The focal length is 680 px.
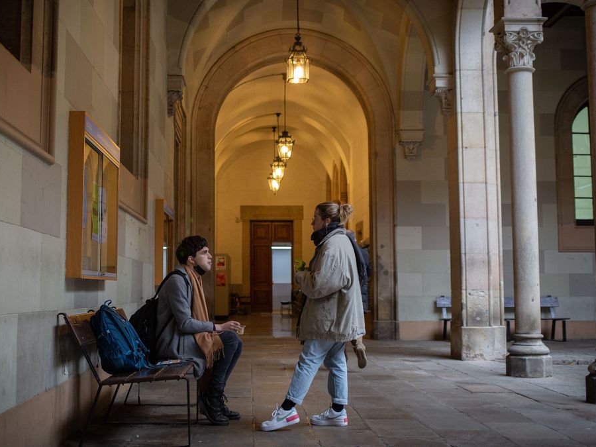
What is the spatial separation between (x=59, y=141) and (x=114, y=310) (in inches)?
47.4

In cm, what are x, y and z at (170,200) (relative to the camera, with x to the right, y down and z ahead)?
(-193, -34, 1022)

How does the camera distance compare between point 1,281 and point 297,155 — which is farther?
point 297,155

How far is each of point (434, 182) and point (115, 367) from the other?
10204 mm

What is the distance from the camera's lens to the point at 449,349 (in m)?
10.9

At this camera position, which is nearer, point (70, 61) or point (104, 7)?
point (70, 61)

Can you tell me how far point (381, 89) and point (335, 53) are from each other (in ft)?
4.20

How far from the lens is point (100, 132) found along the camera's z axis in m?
4.85

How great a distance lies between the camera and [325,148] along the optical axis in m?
24.3

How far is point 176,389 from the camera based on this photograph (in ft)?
21.7

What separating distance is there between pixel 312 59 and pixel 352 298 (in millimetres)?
10804

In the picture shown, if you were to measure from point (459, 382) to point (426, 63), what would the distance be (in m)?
7.74

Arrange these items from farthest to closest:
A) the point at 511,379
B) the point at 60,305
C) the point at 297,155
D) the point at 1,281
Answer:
the point at 297,155 > the point at 511,379 > the point at 60,305 > the point at 1,281

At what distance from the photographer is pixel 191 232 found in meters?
14.0

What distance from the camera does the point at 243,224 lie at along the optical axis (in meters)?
26.8

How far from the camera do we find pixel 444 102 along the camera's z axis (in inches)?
408

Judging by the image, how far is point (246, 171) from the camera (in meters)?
27.1

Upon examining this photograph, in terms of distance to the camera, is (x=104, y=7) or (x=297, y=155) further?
(x=297, y=155)

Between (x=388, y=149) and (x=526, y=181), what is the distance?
239 inches

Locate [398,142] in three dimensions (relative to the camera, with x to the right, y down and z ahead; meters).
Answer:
(1.97, -1.61, 13.58)

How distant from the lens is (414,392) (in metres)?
6.48

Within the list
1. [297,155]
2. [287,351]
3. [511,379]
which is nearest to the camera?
[511,379]

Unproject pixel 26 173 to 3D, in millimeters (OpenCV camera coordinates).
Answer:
(-1397, -256, 3450)
